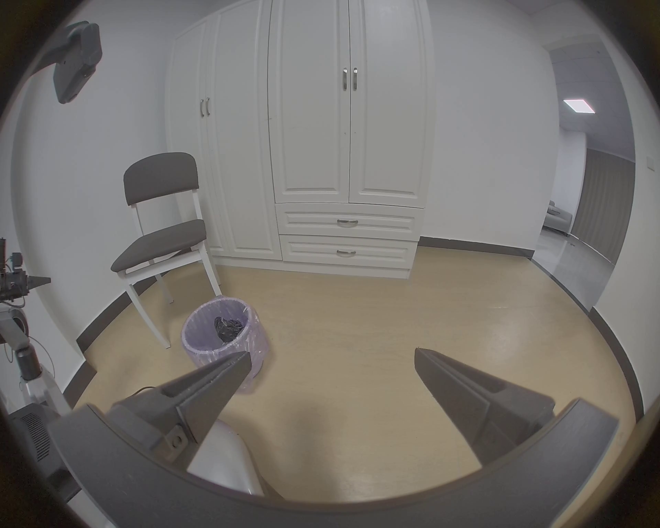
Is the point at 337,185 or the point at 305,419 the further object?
the point at 337,185

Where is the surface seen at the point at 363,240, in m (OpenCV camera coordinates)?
(0.186, -0.131, 0.958)

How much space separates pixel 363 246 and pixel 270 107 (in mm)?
876

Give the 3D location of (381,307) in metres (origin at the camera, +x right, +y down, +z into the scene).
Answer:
(0.260, 0.212, 0.853)

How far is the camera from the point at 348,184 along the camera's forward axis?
0.823 meters

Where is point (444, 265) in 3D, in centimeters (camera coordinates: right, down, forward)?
(86.2, 1.1, 118.4)

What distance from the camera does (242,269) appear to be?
3.898 ft

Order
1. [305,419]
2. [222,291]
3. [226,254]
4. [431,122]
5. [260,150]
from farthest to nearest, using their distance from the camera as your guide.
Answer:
[226,254]
[222,291]
[260,150]
[431,122]
[305,419]

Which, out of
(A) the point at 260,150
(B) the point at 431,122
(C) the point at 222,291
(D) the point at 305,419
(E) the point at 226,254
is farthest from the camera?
(E) the point at 226,254

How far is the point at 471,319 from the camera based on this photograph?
2.403 ft

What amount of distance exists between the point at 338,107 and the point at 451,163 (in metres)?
1.010

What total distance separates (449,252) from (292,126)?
1503 mm

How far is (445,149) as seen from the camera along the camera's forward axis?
41.34 inches

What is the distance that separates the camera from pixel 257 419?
0.412 meters

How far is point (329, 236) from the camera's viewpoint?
3.201 feet

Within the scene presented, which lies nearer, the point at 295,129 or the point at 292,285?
the point at 295,129

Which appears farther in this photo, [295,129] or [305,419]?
[295,129]

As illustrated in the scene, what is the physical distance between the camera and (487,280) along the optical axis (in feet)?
3.296

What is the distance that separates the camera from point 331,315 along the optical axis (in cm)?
81.1

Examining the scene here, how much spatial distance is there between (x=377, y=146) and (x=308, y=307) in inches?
32.87

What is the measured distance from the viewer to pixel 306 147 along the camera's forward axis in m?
0.758

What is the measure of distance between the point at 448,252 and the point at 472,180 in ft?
2.079

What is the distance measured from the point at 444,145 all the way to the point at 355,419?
66.20 inches
